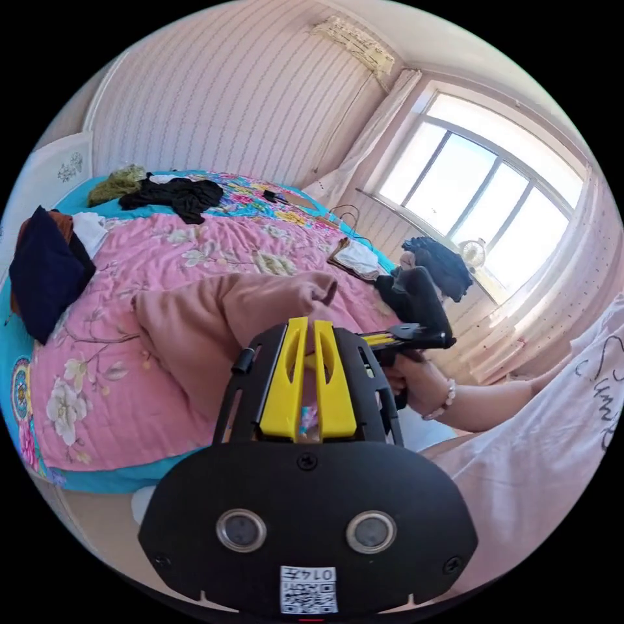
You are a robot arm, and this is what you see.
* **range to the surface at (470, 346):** 1336 mm.
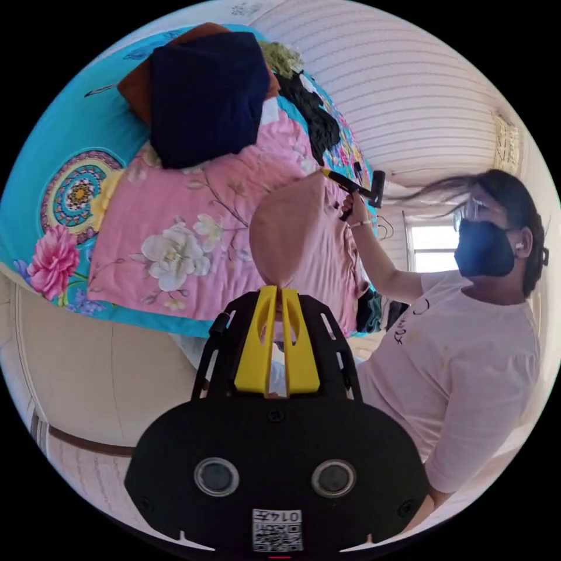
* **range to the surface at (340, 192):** 830 mm.
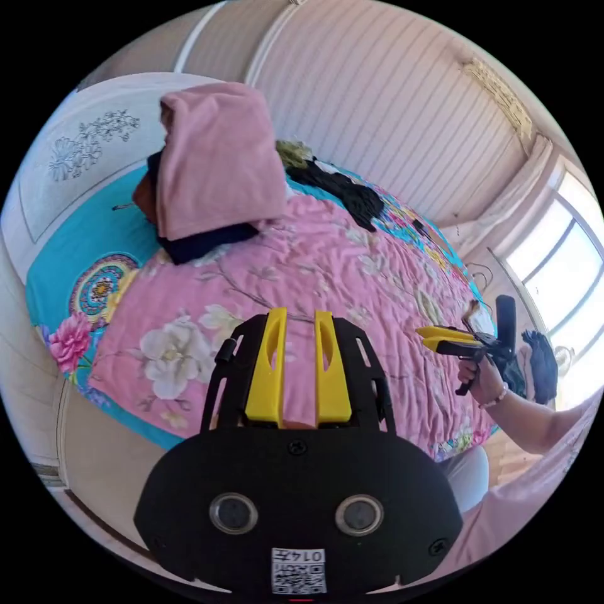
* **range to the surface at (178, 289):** 267 mm.
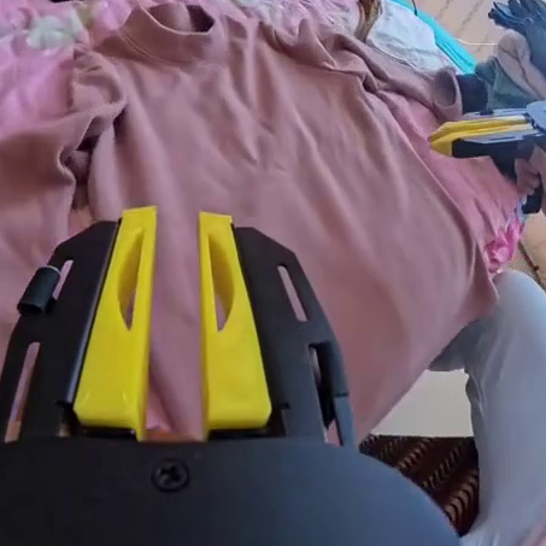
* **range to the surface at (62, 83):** 345 mm.
